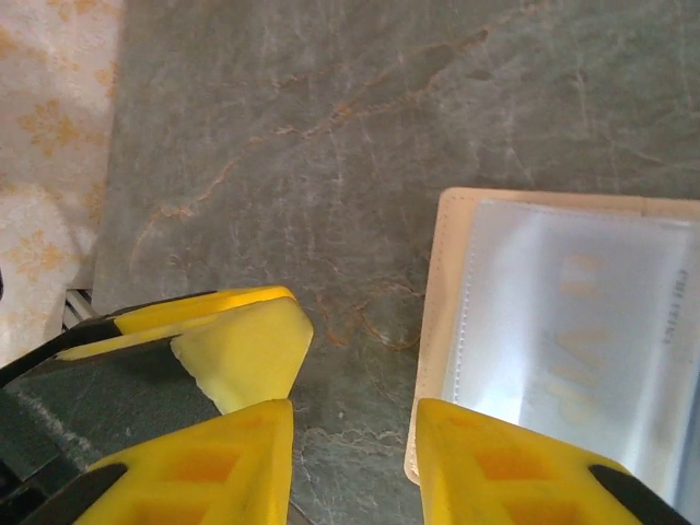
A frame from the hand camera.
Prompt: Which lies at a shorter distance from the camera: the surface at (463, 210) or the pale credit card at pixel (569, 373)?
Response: Looking at the surface at (463, 210) and the pale credit card at pixel (569, 373), the camera sits closer to the pale credit card at pixel (569, 373).

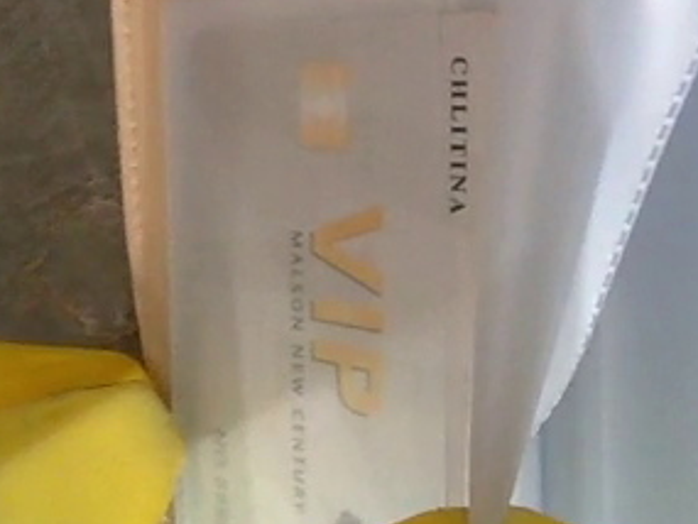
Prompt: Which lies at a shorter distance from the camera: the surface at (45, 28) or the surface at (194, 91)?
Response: Looking at the surface at (45, 28) and the surface at (194, 91), the camera sits closer to the surface at (194, 91).

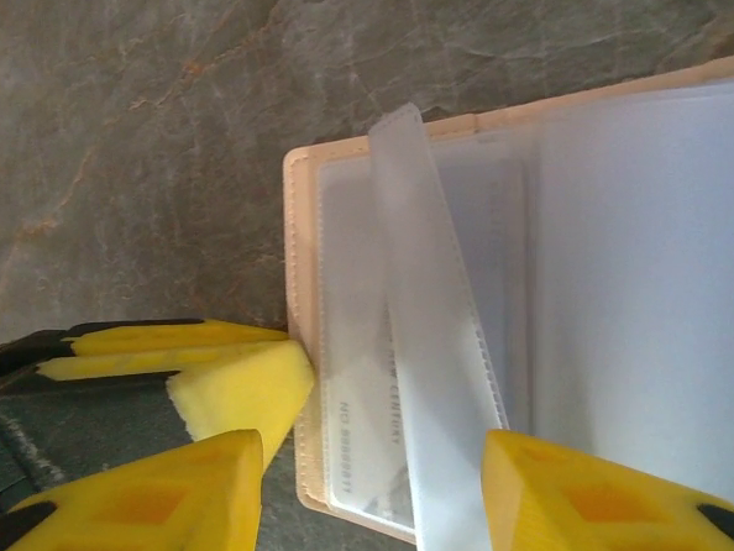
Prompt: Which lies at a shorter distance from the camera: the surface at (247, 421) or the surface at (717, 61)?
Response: Looking at the surface at (247, 421) and the surface at (717, 61), the camera sits closer to the surface at (717, 61).

